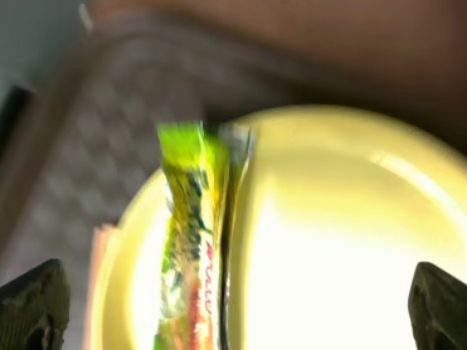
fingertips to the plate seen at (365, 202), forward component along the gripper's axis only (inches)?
3.5

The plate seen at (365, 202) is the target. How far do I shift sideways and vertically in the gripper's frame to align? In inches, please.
right: 2.3, down: 1.1

